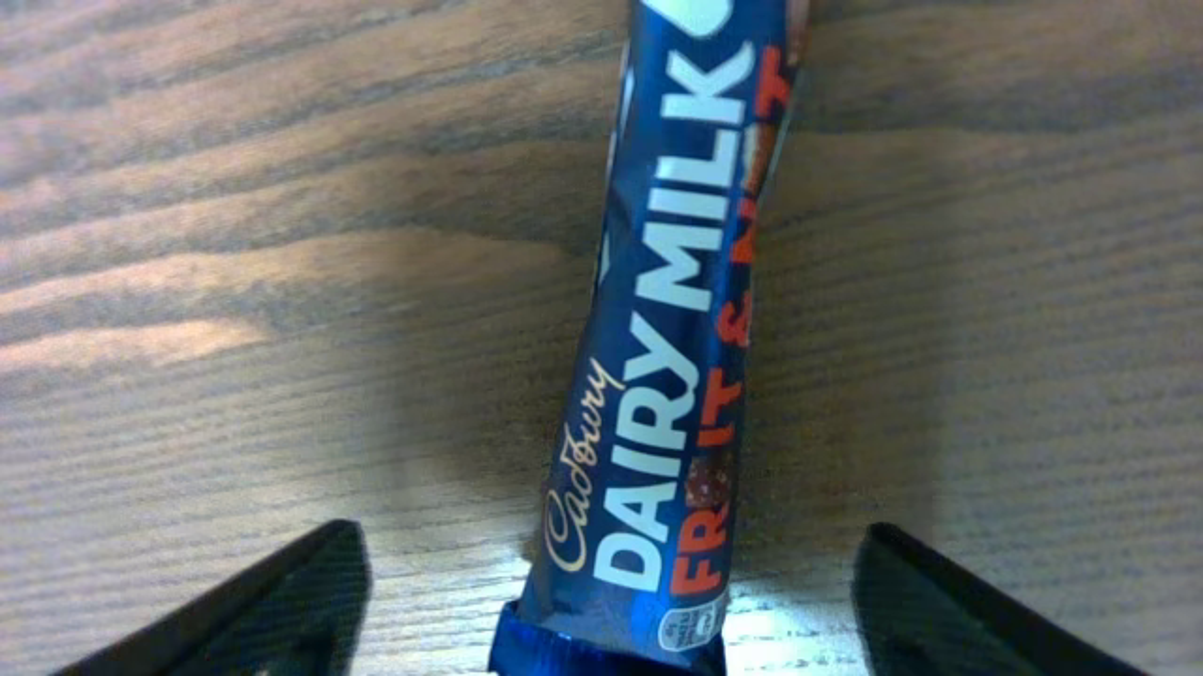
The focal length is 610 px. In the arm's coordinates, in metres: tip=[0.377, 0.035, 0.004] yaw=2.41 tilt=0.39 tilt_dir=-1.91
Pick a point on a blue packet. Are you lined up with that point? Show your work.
Blue packet: pixel (615, 613)
Spot straight below the gripper: (600, 554)
Error right in the image ~ 0.003 m
Error up in the image ~ -0.007 m
Image right, in the arm's axes = (cos(yaw), sin(yaw)) = (cos(2.41), sin(2.41)) = (-0.744, 0.668)
Image up, in the arm's axes = (-sin(yaw), cos(yaw)) = (-0.668, -0.744)
Move = error right * image right + error up * image up = 0.003 * (-0.744, 0.668) + (-0.007) * (-0.668, -0.744) = (0.002, 0.007) m
Target = tip + move = (0.377, 0.035) + (0.002, 0.007) = (0.379, 0.042) m
Length of the move = sqrt(0.002**2 + 0.007**2) = 0.007 m
Lined up (within 0.02 m)? 0.007 < 0.02, so yes
